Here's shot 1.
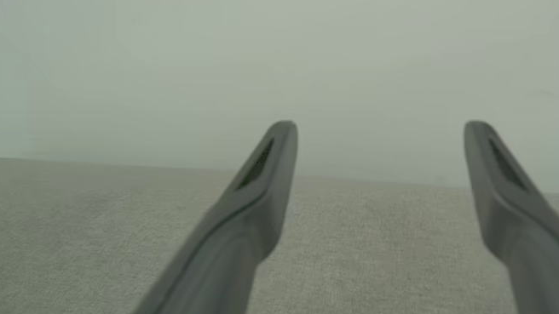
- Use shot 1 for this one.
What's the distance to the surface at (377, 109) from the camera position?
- 24.9 inches
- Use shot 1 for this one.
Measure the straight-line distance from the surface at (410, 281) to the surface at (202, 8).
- 20.5 inches
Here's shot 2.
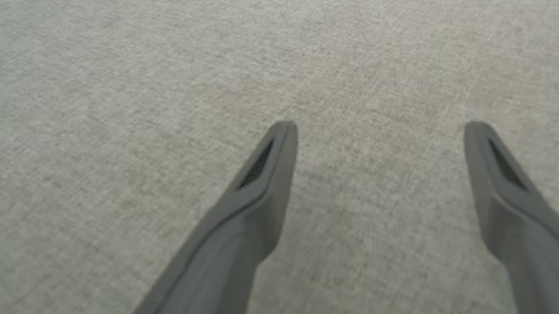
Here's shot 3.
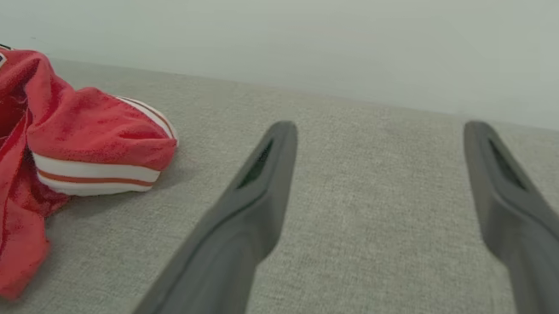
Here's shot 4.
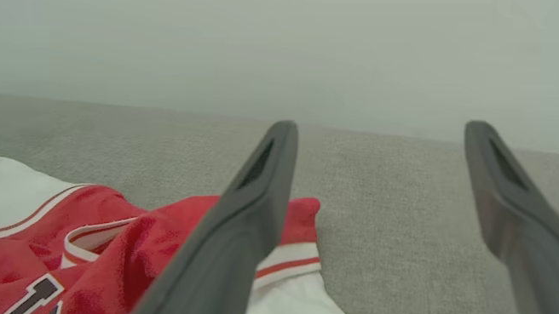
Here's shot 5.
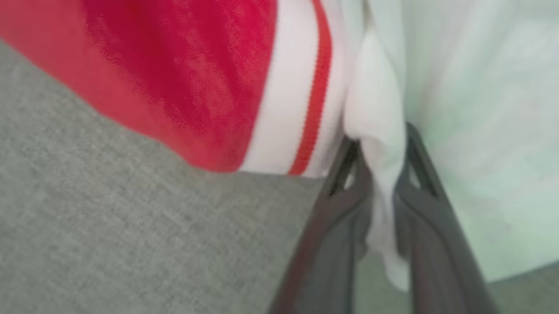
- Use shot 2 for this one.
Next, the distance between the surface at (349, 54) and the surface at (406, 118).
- 1.8 inches
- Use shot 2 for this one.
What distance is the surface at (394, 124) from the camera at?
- 4.8 inches
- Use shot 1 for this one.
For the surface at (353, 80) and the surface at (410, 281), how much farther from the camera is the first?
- 11.9 inches
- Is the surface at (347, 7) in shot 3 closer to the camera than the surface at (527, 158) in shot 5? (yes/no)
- No
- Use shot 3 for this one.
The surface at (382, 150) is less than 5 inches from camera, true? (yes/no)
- No
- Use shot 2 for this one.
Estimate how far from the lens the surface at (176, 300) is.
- 2.8 inches
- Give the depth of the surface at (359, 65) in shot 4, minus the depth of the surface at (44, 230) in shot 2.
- 18.7 inches
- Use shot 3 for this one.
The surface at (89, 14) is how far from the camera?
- 29.1 inches
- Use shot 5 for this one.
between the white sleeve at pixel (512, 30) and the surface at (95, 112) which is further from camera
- The surface at (95, 112)
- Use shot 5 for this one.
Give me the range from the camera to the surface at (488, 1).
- 3.1 inches
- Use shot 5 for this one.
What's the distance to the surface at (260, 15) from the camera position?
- 3.7 inches
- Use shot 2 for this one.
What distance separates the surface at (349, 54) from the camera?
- 6.1 inches
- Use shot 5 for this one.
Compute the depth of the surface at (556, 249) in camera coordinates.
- 3.8 inches
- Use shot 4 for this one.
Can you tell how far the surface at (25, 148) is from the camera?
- 16.9 inches
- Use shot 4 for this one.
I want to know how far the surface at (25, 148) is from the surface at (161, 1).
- 12.4 inches
